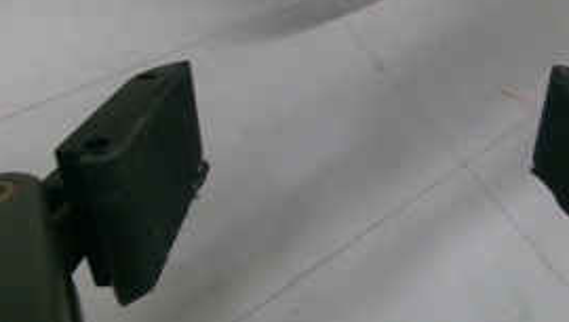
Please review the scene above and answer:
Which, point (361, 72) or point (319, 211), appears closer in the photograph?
point (319, 211)

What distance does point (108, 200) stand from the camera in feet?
0.25

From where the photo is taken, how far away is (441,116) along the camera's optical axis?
0.549 ft

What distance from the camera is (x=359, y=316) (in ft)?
0.44

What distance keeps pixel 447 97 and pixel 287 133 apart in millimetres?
66

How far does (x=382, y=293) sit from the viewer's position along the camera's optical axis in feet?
0.45

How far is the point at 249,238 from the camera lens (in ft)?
0.46

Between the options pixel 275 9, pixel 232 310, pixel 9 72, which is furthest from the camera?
pixel 275 9

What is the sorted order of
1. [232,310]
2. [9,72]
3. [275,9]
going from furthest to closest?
[275,9]
[9,72]
[232,310]

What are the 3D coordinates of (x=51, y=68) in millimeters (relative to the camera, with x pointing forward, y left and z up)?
(162, 78, 32)

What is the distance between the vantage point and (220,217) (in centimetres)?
14.3

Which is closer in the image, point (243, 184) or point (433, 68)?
point (243, 184)

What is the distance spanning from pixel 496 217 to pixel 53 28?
16.9cm

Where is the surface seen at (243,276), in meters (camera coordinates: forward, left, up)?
(0.136, 0.011, -0.033)

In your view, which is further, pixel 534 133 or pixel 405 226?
pixel 534 133

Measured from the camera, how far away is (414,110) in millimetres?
167

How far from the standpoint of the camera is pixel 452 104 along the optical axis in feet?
0.56

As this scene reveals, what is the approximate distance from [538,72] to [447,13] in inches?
1.84

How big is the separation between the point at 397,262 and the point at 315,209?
0.03 meters

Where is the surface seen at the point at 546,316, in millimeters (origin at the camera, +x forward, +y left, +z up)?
(137, -82, -49)

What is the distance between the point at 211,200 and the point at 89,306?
0.04 meters

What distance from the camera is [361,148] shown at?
0.16 metres

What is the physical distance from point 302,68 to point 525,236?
100 mm
